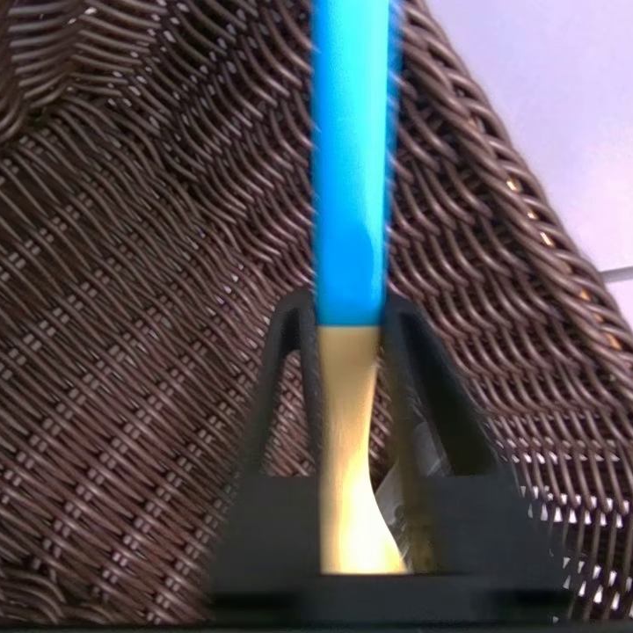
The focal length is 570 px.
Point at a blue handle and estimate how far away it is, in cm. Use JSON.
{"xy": [365, 106], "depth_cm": 10.8}
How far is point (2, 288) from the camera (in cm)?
17.3
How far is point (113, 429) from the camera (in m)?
0.188
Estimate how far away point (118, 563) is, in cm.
18.4
